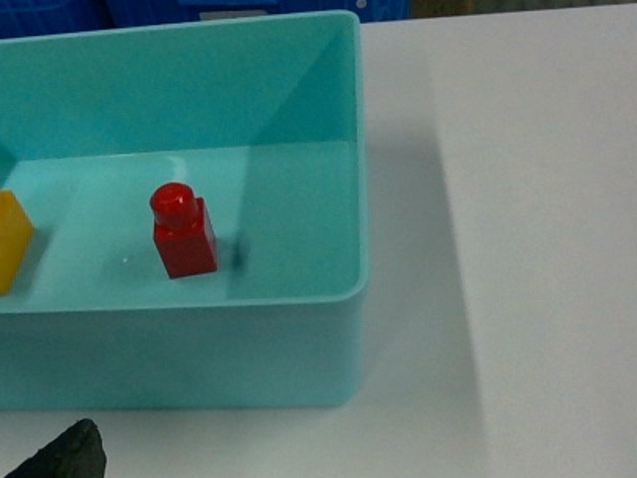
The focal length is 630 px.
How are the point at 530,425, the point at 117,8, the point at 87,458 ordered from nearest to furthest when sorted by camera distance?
1. the point at 87,458
2. the point at 530,425
3. the point at 117,8

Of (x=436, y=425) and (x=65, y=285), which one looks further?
(x=65, y=285)

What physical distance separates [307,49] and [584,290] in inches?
8.95

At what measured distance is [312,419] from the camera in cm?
31.7

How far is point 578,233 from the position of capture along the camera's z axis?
0.392 metres

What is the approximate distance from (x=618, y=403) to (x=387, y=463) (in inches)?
4.71

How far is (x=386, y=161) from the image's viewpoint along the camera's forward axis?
44.7cm

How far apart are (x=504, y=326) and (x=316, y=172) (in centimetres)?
16.5

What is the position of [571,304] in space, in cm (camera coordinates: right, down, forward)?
(14.1, 3.7, 35.5)

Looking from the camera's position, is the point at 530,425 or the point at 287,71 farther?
the point at 287,71

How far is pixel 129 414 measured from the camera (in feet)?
1.071

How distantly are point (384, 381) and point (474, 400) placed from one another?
0.151ft

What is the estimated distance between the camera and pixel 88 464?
0.088 metres

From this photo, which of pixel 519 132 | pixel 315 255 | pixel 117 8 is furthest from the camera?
pixel 117 8

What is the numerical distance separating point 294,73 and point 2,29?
1.359 ft

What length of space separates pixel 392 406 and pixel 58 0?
56.1cm

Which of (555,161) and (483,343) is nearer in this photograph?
(483,343)

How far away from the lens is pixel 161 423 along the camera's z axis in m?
0.322

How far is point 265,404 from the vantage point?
318 mm

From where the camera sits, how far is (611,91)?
0.490m

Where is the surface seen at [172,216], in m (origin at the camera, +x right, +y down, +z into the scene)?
(-0.083, -0.012, 0.354)

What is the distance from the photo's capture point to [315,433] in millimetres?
312

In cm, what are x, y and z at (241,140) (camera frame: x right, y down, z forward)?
(-5.7, -7.2, 46.4)
